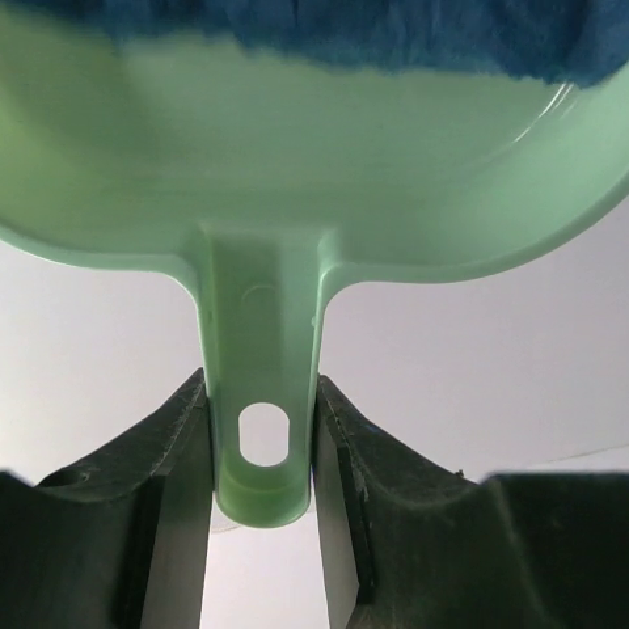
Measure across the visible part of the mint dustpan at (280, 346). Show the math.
Physical size ≈ 10.9 cm
Opposite edges: (280, 59), (280, 524)
Size in the image = 524 - 59 = 465 px
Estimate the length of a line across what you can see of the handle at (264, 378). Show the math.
Physical size ≈ 2.5 cm
Opposite edges: (206, 377), (315, 380)
Size in the image = √((315 - 206)² + (380 - 377)²) = 109 px
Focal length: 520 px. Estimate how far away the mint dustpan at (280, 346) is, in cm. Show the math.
Depth = focal length × physical size / size in the image = 520 × 10.9 / 465 = 12.2 cm
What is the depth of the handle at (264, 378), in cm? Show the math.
Depth = focal length × physical size / size in the image = 520 × 2.5 / 109 = 11.9 cm
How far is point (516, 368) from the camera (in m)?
0.399
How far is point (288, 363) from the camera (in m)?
0.114
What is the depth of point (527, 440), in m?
0.479
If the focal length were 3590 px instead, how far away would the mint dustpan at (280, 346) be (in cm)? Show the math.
Depth = focal length × physical size / size in the image = 3590 × 10.9 / 465 = 84.2 cm
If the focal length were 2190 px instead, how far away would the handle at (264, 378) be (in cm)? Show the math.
Depth = focal length × physical size / size in the image = 2190 × 2.5 / 109 = 50.2 cm
